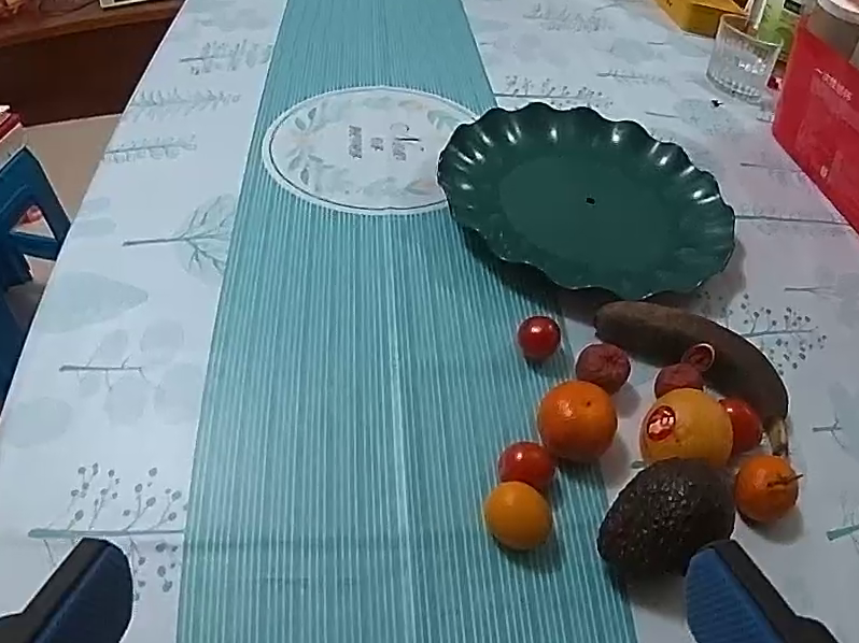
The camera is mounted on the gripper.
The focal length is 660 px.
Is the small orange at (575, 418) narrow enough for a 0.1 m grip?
yes
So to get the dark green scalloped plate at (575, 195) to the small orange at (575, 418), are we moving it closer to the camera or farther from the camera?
closer
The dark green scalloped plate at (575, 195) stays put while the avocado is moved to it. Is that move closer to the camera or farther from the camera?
farther
